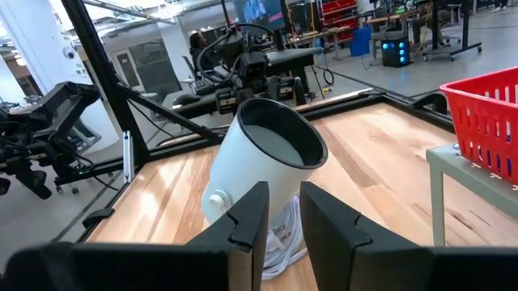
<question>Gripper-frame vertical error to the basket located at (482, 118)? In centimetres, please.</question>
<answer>up by 1.5</answer>
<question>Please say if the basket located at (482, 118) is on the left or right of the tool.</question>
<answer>right</answer>
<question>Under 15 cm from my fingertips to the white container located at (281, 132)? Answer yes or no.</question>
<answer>no</answer>
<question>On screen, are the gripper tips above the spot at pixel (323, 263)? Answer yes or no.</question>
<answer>yes</answer>
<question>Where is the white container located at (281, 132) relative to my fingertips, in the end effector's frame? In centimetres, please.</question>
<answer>right by 1.7 / down by 4.5 / forward by 22.5</answer>
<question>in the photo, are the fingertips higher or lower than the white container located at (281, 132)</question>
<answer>lower</answer>
